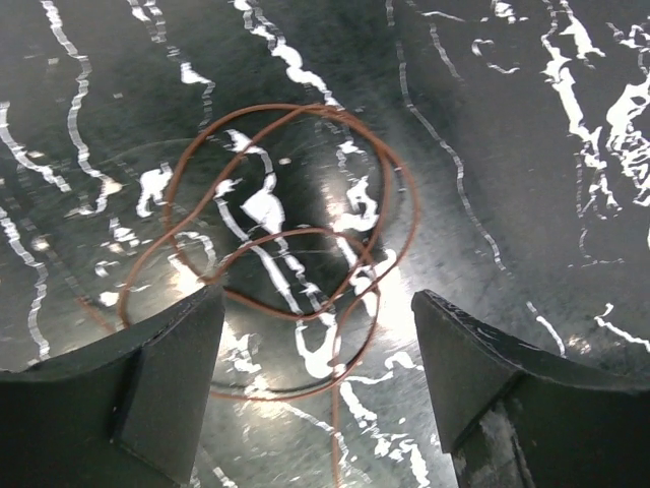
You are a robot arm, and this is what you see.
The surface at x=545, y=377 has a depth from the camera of 7 cm.
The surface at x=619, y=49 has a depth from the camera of 18 cm.
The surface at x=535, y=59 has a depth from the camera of 17 cm.
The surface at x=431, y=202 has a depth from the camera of 18 cm.
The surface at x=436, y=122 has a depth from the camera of 17 cm.
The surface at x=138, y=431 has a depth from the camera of 8 cm.
